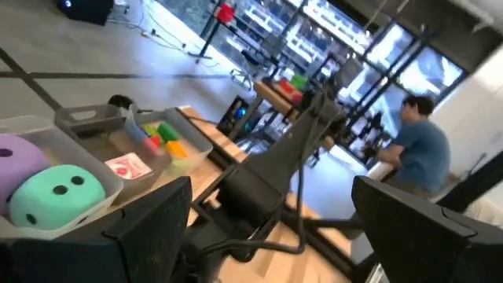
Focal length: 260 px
### The teal die @ <54, 196> right of the gripper? Format: JSON
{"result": false}

### Which side of the fingers is the purple die @ <16, 160> on, and how far over in cm? Format: JSON Use signs: + is right.
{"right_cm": -32.4}

### How much should the hand move up or down, in its own frame, to line up with the teal die @ <54, 196> in cm? Format: JSON Positive means down.
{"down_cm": 12.1}

### Approach-axis distance from fingertips to the purple die @ <16, 160>, please. Answer in cm. Format: JSON
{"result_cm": 20.7}

